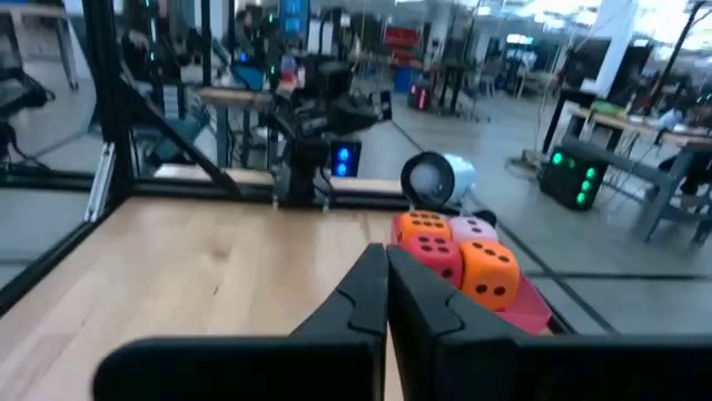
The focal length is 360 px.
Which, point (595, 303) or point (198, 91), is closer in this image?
point (198, 91)

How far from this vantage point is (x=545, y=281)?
2.191m

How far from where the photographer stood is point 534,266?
92.04 inches

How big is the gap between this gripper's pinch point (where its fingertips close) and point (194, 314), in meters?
0.429

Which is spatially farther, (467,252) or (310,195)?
(310,195)

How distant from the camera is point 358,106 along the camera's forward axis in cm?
58.8

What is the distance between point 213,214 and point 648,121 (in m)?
3.252

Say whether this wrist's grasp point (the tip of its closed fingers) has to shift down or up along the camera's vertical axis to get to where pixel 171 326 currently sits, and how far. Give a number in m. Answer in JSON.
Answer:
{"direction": "down", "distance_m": 0.135}

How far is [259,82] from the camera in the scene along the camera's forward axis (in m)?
2.217

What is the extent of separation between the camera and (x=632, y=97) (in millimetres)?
3061

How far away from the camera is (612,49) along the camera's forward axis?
3.318m

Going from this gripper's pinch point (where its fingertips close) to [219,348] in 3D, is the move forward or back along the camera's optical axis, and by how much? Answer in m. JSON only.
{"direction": "back", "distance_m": 0.073}

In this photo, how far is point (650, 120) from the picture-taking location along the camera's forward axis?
2.728 m

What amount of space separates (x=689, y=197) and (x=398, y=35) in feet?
12.016

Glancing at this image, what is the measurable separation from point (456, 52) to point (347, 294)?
562.9cm

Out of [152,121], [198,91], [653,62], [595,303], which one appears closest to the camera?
[152,121]

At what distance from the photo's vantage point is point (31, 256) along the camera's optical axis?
525 millimetres

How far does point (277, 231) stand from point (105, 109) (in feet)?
1.232

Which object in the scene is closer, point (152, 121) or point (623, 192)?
point (152, 121)

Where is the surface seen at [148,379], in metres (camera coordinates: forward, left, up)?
(0.035, 0.020, -0.017)

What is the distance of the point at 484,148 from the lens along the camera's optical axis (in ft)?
15.800

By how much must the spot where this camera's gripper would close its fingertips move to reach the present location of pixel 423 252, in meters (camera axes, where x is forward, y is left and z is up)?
(0.403, -0.089, -0.055)

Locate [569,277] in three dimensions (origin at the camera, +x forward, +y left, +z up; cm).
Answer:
(226.6, -136.6, -49.0)

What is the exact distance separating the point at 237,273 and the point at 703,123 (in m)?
3.568

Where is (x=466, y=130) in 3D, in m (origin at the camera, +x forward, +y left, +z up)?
(5.096, -1.608, 0.979)

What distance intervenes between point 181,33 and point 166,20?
136mm

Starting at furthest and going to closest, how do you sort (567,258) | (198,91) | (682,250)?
(682,250) → (567,258) → (198,91)
